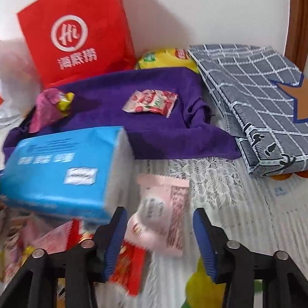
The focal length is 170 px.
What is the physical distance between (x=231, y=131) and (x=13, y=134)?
0.366 meters

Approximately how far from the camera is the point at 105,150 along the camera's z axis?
0.142 metres

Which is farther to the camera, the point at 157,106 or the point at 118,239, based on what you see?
the point at 157,106

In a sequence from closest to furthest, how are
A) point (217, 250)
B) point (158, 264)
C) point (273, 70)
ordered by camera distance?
point (217, 250) < point (158, 264) < point (273, 70)

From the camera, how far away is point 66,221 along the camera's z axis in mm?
143

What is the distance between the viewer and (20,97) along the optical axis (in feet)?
1.071

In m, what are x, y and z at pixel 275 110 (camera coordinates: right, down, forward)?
(0.185, -0.072, 0.212)

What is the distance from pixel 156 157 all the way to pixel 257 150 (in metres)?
0.114

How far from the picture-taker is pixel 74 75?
33.7 centimetres

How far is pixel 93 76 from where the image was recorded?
0.338 meters

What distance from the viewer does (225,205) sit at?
0.156 m

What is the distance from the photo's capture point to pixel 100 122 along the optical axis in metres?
0.262

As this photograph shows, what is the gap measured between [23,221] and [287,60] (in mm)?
571

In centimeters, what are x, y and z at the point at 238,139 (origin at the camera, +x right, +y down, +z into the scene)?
(10.6, -1.9, 19.8)

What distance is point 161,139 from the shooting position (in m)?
0.186

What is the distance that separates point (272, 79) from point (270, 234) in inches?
12.19

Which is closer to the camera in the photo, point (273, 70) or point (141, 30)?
point (273, 70)
